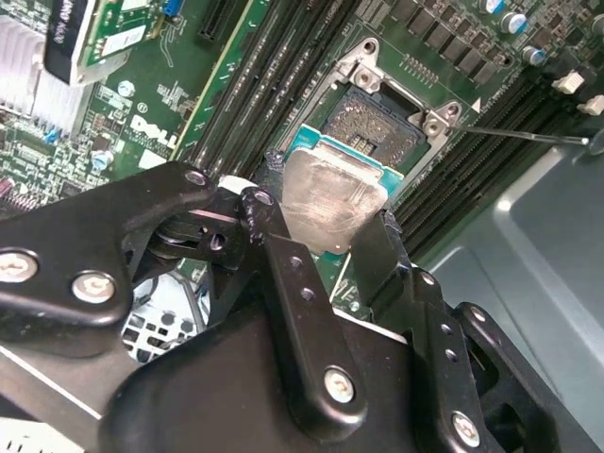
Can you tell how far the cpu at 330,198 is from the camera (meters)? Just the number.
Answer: 0.145
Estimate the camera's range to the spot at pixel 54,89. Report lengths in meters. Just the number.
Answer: 0.181
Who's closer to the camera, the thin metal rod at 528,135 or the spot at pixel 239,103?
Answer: thin metal rod at 528,135
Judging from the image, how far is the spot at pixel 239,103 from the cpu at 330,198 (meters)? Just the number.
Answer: 0.082
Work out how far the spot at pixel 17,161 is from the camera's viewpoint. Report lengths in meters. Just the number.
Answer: 0.214
